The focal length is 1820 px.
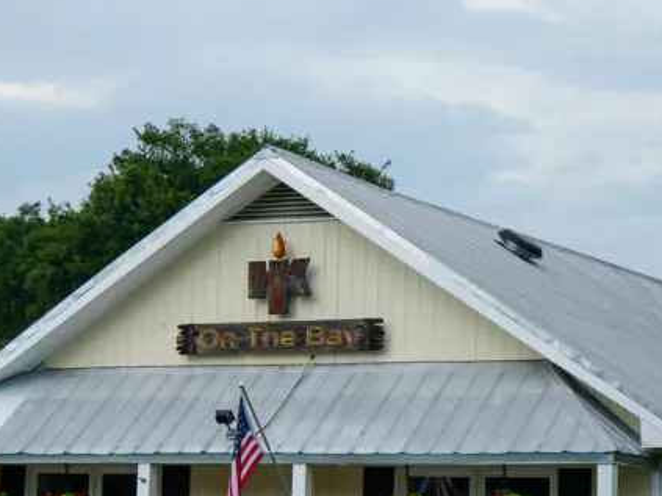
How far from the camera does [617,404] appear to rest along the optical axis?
19725mm

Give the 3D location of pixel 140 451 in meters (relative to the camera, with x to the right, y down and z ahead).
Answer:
(-2.23, 2.37, 21.20)

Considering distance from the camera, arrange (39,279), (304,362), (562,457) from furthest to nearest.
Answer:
(39,279)
(304,362)
(562,457)

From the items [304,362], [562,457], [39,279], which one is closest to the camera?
[562,457]

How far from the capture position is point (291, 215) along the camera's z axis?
74.0 ft

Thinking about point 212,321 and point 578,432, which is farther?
point 212,321

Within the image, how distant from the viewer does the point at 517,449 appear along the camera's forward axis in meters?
19.1

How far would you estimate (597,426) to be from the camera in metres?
19.1

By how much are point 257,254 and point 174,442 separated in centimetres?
281

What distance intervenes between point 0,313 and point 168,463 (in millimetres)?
32524

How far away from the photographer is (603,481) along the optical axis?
18.7 metres

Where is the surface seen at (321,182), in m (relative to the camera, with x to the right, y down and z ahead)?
(-0.11, -0.79, 21.99)

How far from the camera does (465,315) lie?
21427mm

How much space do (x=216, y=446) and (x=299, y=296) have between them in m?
2.44

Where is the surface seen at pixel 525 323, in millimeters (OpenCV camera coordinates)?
(2156, 835, 20243)

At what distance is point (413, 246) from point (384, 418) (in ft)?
6.64

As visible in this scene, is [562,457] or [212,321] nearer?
[562,457]

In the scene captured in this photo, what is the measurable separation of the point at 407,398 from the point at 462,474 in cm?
113

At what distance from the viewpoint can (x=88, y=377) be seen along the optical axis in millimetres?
23495

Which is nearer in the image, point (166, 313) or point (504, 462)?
point (504, 462)

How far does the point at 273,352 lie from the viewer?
73.8 feet

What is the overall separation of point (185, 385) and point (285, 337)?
1436 mm

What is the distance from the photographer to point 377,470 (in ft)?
70.3
